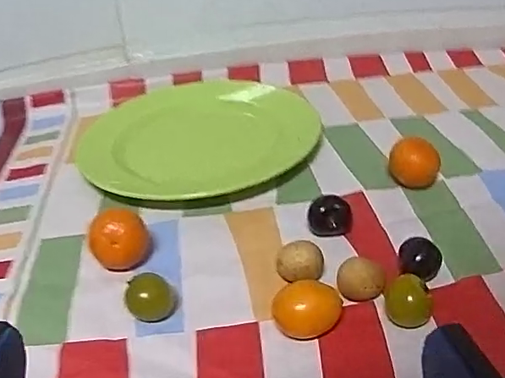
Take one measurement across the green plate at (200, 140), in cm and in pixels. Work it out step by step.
Actual span ≈ 21.6 cm
Opposite edges: (74, 162), (323, 126)
Span in pixels = √((323 - 74)² + (162 - 126)²) = 252 px
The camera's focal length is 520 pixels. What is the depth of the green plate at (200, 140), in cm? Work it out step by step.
Depth = focal length · actual span / span in pixels = 520 · 21.6 / 252 = 44.6 cm
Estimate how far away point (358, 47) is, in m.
0.595
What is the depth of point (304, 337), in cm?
26.8
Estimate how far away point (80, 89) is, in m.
0.579
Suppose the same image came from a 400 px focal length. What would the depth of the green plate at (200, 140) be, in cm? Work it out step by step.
Depth = focal length · actual span / span in pixels = 400 · 21.6 / 252 = 34.3 cm
